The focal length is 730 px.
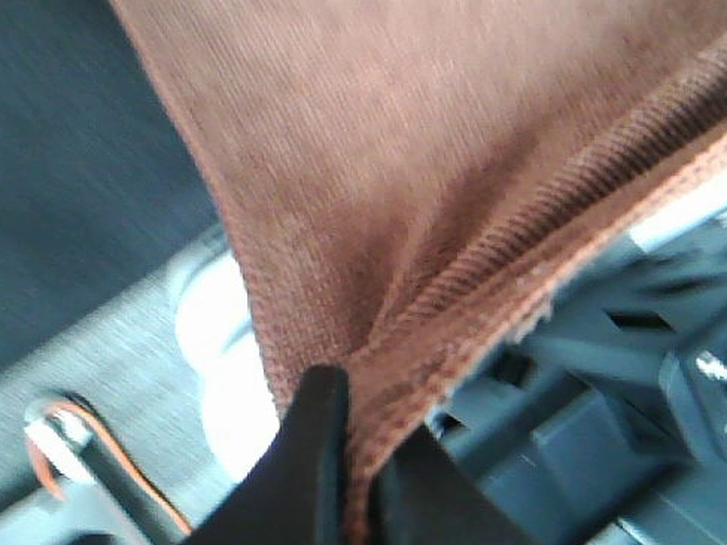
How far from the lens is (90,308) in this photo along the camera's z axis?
263 millimetres

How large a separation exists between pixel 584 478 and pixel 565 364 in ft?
0.20

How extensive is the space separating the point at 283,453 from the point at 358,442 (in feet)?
0.03

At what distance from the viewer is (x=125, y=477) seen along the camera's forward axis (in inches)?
42.28

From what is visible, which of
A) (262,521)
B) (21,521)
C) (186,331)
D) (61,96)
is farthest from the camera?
(21,521)

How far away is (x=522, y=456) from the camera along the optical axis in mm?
383

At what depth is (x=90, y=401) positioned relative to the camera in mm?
1045

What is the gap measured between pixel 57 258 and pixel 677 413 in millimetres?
255

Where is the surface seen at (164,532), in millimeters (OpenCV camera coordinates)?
(-294, 382, 1109)

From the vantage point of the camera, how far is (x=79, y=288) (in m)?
0.26

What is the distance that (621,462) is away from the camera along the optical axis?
0.40m

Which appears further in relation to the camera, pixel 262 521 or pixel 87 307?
pixel 87 307

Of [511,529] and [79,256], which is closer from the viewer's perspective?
[511,529]

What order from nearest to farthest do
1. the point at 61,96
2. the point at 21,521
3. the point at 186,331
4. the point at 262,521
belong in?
the point at 262,521
the point at 61,96
the point at 186,331
the point at 21,521

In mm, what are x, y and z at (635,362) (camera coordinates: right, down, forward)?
(122, 40, 338)

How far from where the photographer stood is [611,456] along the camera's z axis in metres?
0.40

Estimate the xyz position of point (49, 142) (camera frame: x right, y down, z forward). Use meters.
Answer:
(-0.103, -0.043, 0.238)

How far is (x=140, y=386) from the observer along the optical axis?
106.4cm

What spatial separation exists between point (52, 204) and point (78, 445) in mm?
886

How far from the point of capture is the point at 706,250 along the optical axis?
0.43 m

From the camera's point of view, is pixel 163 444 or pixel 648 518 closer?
pixel 648 518

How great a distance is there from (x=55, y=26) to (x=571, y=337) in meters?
0.30

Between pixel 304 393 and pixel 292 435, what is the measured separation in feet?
0.04
